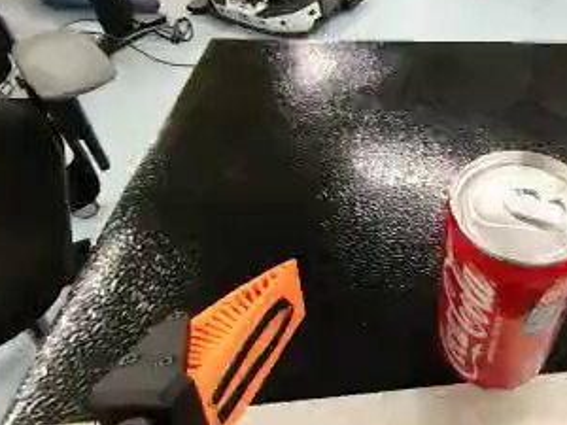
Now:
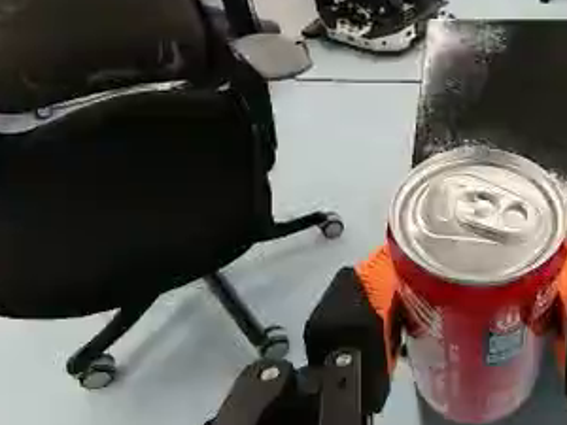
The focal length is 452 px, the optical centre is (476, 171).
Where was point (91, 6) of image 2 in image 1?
out of view
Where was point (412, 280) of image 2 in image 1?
moved
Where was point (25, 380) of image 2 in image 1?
out of view
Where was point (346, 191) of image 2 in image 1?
hidden
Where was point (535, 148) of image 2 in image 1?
hidden
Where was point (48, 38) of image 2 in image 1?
out of view
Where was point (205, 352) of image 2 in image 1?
hidden
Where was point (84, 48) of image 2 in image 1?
out of view
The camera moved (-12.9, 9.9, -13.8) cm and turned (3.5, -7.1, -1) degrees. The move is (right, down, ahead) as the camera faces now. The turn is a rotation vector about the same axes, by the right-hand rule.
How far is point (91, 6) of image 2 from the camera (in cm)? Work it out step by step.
In image 1: out of view, so can't triangulate
Depth by eye ≈ 75.7 cm
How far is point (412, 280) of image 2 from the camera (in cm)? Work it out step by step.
In image 1: it moved, so can't triangulate
Depth by eye ≈ 13.6 cm
